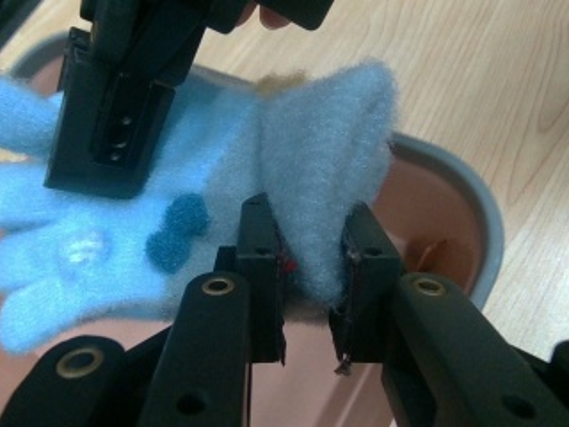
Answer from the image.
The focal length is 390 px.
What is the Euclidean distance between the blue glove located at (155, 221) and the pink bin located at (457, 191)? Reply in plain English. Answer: Between the blue glove located at (155, 221) and the pink bin located at (457, 191), the distance is 11 cm.
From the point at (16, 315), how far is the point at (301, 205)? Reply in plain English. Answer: In the real scene, the point at (16, 315) and the point at (301, 205) are separated by 7 cm, point to point.
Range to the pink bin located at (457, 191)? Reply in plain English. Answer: The pink bin located at (457, 191) appears at a camera distance of 14 cm.
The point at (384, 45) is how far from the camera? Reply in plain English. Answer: Measured from the camera, the point at (384, 45) is 28 cm away.
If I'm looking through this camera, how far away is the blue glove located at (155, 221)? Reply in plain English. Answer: The blue glove located at (155, 221) appears at a camera distance of 10 cm.
